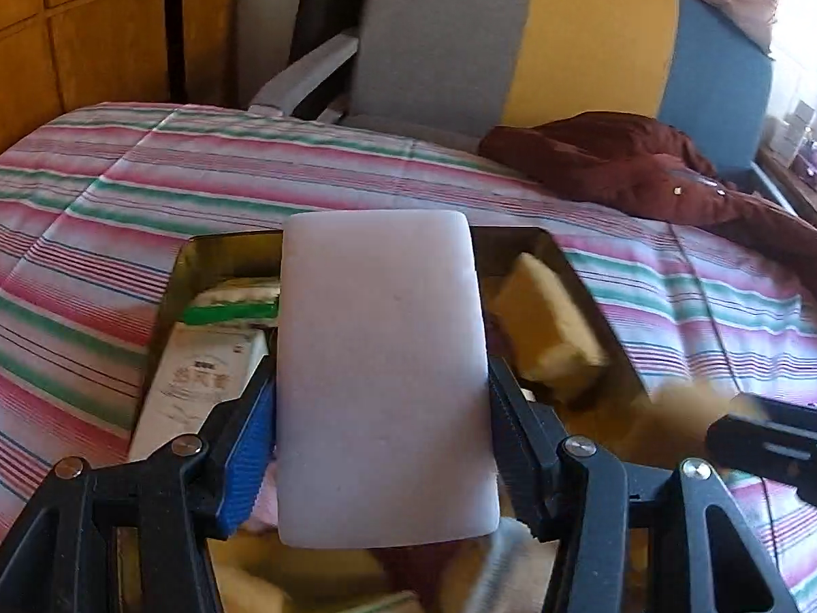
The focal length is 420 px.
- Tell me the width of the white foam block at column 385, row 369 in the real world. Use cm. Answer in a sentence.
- It's about 5.5 cm across.
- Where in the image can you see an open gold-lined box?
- column 201, row 253
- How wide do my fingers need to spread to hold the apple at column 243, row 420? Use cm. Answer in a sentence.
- I don't see the apple anywhere in the frame.
